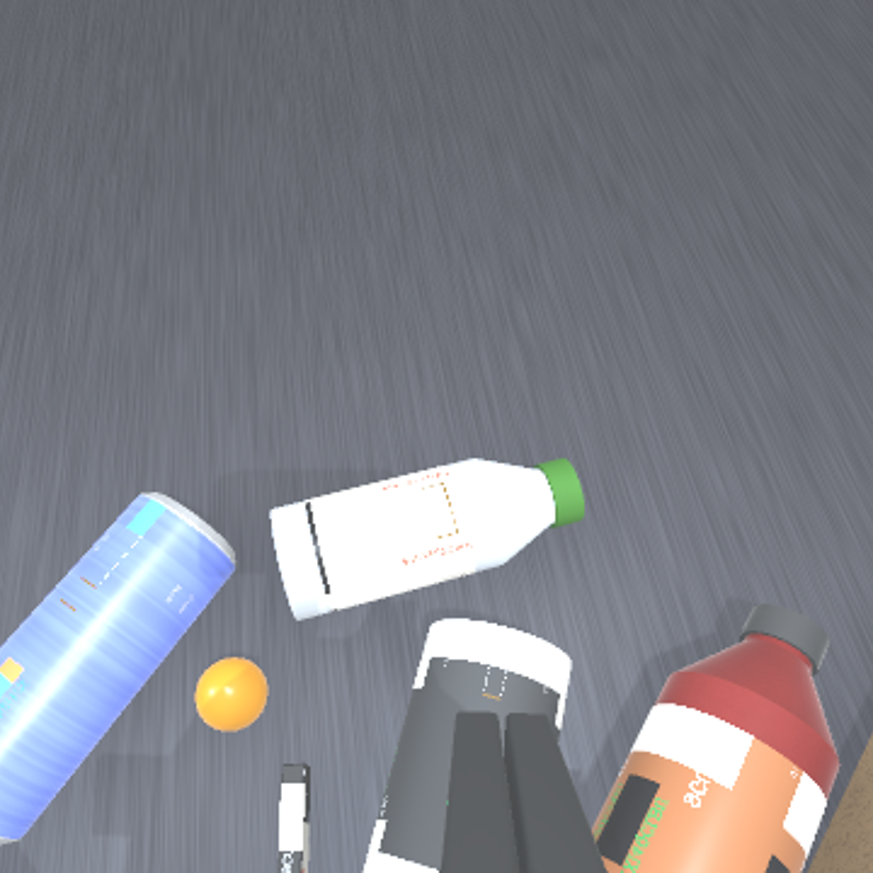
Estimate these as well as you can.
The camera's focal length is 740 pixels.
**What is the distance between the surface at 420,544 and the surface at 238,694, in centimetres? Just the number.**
9.3

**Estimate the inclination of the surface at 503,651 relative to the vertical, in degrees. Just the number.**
88

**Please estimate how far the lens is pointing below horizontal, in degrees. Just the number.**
60

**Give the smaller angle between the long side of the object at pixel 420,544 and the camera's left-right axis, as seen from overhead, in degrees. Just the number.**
16

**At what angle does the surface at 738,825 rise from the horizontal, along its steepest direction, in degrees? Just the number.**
3

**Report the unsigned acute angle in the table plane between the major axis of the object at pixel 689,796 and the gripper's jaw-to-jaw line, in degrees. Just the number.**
58

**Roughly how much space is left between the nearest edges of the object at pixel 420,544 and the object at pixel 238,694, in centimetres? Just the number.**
2.4

